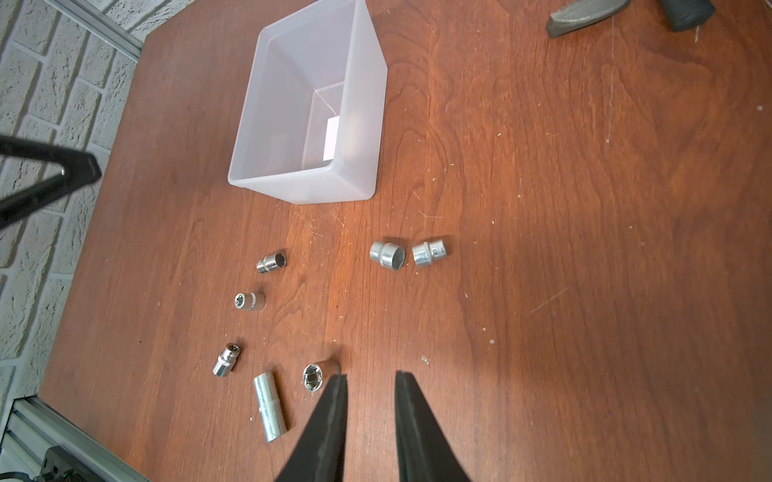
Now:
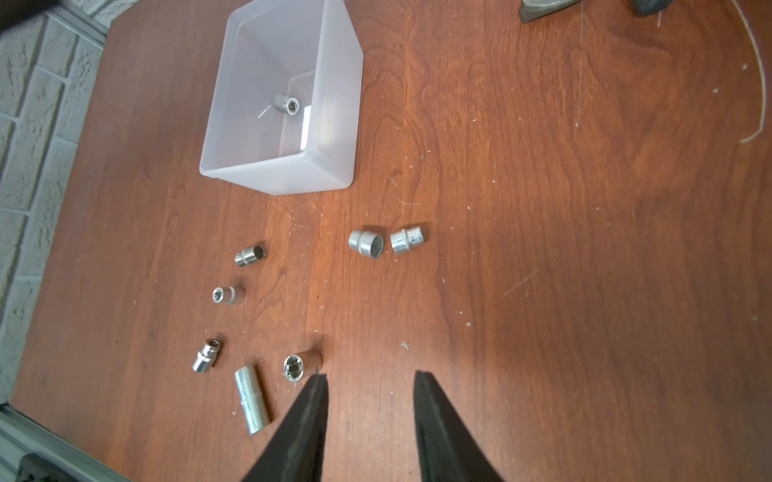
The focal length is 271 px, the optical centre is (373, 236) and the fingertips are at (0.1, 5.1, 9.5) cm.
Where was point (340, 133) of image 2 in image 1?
[364, 146]
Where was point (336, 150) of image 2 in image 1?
[360, 162]
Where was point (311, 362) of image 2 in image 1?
[329, 371]
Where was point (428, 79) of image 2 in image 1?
[451, 93]
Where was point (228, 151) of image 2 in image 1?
[255, 162]
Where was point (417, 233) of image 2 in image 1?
[440, 246]
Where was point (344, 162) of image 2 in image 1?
[368, 174]
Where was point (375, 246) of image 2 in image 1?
[397, 258]
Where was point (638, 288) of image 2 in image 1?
[675, 313]
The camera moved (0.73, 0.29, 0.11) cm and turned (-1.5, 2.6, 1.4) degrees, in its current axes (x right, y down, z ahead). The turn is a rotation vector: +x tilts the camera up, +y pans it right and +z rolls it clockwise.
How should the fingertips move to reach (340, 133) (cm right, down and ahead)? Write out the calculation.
Same point in image 1: (364, 146)
Lens distortion: small
Without the rotation = (364, 146) rotated by (1.5, -2.6, -1.4) degrees = (349, 138)
Shift in x = 349 - 340 = 9 px, too small to triangulate
Depth: about 21.2 cm
Right of the camera: about -2.6 cm
Down from the camera: about -7.5 cm
From the fingertips = (right, down, depth) - fingertips = (-2.6, -7.5, 21.2) - (0.1, 5.1, 9.5) = (-2.7, -12.6, 11.7) cm
Between the fingers? no
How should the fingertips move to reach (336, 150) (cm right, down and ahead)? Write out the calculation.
Same point in image 1: (360, 162)
Lens distortion: small
Without the rotation = (360, 162) rotated by (1.5, -2.6, -1.4) degrees = (346, 155)
Shift in x = 346 - 336 = 10 px
Pixels from centre = 346 - 373 = -27 px
Depth = (focal length * move right - pixels from centre * move ahead) / shift = (271 * 0.73 - (-27) * 0.11) / 10 = (197.83 - (-2.97)) / 10 = 200.8 / 10 = 20.1 cm
Right of the camera: about -2.7 cm
Down from the camera: about -6.0 cm
From the fingertips = (right, down, depth) - fingertips = (-2.7, -6.0, 20.1) - (0.1, 5.1, 9.5) = (-2.8, -11.1, 10.6) cm
Between the fingers? no
